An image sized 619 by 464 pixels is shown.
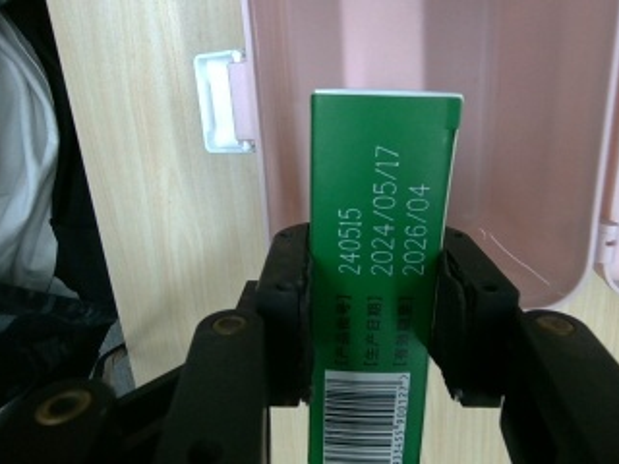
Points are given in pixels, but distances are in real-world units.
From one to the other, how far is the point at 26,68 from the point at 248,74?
0.858 feet

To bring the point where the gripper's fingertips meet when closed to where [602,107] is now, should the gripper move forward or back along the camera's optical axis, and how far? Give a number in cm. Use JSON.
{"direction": "forward", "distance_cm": 6.7}

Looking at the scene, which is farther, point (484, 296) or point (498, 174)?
point (498, 174)

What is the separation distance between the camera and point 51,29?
0.344 m

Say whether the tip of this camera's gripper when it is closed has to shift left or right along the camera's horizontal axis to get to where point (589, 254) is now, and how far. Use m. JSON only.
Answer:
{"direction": "right", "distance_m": 0.119}

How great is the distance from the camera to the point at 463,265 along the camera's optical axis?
0.082 meters

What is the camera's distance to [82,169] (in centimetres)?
37.5

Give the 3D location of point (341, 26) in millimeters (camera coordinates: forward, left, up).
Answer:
(283, -22, 139)

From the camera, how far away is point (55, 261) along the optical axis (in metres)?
0.407

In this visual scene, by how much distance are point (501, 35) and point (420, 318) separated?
265 mm

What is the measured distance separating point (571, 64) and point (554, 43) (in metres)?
0.023

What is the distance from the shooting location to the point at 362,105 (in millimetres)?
78

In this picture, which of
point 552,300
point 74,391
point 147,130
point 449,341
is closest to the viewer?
point 74,391

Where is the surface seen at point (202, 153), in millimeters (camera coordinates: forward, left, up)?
(313, 78, 58)

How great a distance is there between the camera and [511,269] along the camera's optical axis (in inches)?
9.41

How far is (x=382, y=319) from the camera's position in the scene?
90 mm

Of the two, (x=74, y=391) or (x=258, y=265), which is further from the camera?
(x=258, y=265)

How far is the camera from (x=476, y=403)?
0.079 metres

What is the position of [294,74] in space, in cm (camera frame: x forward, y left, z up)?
(29.5, 1.0, 11.0)

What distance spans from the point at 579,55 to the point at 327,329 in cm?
19.6

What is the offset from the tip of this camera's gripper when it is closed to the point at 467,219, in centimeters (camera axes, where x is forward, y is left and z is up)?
(20.8, -10.8, 1.6)

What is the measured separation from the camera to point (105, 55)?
295 millimetres

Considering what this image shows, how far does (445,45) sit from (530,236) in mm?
142

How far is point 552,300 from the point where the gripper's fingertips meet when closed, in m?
0.145

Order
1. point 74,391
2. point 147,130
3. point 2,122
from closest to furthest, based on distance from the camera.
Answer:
point 74,391
point 147,130
point 2,122

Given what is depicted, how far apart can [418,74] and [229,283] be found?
21.4 cm
